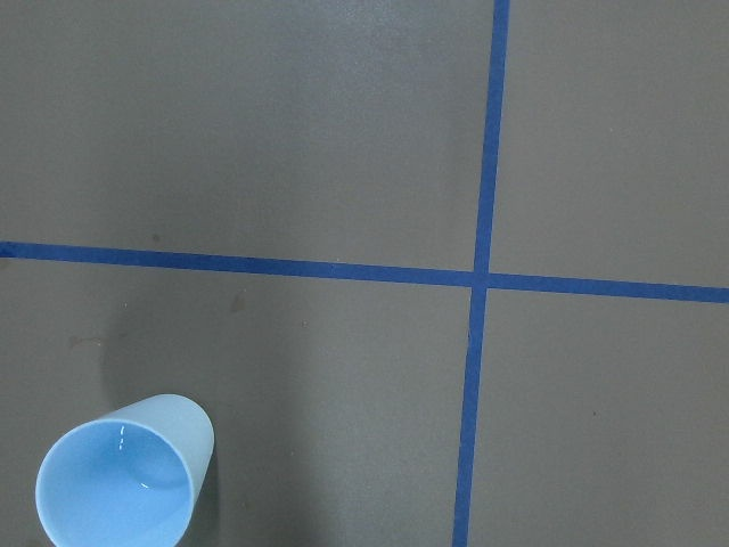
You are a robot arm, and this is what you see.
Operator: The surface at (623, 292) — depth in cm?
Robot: Estimated at 34.4 cm.
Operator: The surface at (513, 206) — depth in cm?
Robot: Estimated at 33.8 cm.
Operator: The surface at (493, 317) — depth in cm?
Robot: Estimated at 34.1 cm.
